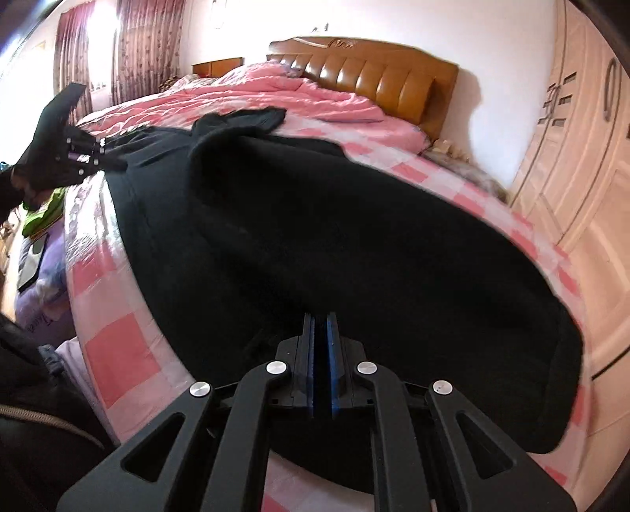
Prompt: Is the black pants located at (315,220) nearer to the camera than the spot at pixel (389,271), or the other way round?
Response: The spot at pixel (389,271) is in front.

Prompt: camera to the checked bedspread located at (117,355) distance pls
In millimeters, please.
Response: Approximately 131 millimeters.

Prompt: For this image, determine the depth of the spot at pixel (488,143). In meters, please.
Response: It's about 1.207 meters away.

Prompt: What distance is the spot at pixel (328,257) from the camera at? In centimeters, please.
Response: That's 19.3 centimeters.

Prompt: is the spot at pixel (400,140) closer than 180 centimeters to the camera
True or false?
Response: True

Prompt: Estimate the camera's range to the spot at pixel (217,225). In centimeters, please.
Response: Maybe 21.0 centimeters.

